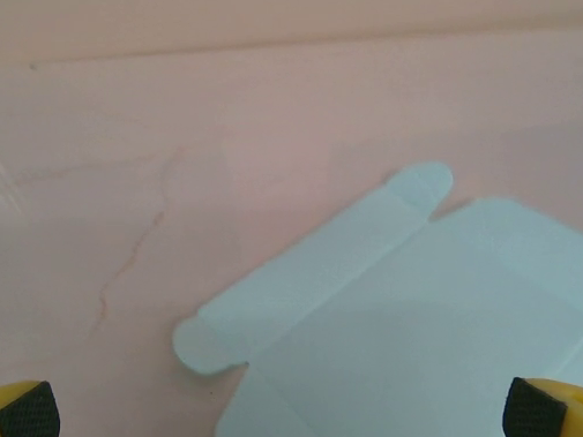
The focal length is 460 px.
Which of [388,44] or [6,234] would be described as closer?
[6,234]

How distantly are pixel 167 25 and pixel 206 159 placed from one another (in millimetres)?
178

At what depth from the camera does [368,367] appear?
21.7cm

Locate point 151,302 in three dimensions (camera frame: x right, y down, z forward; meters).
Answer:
(-0.077, 0.047, 0.246)

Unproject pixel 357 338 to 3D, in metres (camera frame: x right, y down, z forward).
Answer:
(0.033, 0.061, 0.228)

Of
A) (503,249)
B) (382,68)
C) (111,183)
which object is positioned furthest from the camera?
(382,68)

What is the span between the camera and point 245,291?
0.819 feet

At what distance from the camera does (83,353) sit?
0.740 feet

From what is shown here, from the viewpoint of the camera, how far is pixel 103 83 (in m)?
0.41

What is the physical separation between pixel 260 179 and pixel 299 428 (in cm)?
16.9

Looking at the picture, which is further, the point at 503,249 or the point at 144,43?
the point at 144,43

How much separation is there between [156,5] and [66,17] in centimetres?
8.6

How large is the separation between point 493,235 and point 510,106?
0.14 metres

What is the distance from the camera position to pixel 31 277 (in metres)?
0.26

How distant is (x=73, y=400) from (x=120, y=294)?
0.201 ft

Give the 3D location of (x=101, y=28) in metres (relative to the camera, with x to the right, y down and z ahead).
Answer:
(-0.180, -0.180, 0.425)

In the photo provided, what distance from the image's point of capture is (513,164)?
0.32m

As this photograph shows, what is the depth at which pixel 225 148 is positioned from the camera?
0.34 m

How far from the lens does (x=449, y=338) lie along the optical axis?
22.6 cm

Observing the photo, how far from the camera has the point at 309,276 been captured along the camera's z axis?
0.26 m

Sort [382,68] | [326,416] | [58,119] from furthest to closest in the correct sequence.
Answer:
[382,68] > [58,119] > [326,416]

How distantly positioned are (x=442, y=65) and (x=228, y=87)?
0.19 metres
